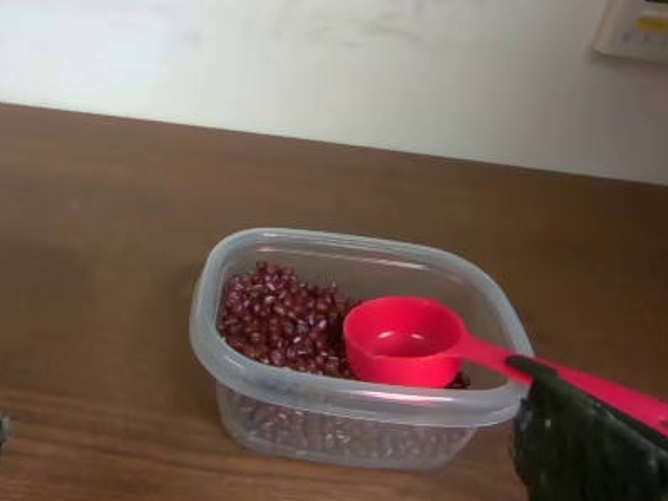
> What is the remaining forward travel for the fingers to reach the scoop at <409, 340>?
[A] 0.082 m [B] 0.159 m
[B]
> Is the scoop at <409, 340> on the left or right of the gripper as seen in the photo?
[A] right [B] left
[A]
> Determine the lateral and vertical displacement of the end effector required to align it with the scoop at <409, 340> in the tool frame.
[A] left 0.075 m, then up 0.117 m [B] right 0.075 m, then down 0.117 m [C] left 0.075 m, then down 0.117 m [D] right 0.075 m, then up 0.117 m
[B]
